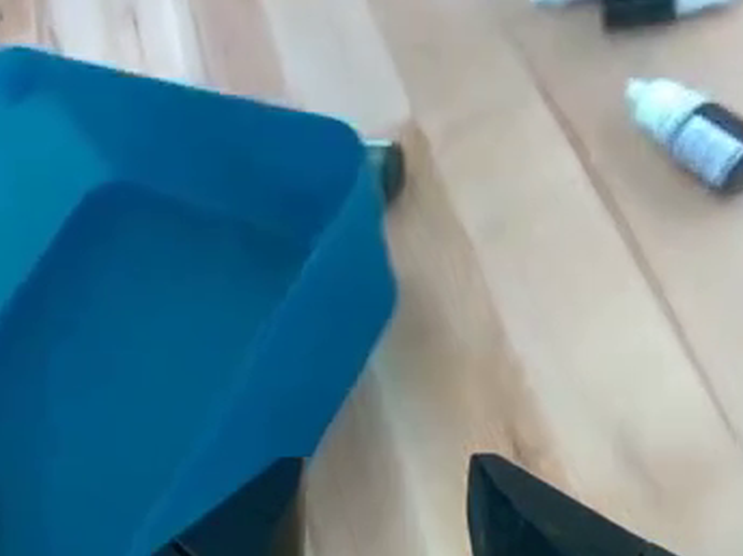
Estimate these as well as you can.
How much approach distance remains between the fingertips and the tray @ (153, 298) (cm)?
17.3 cm from the fingertips.

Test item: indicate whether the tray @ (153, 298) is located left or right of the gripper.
Left, that's it.

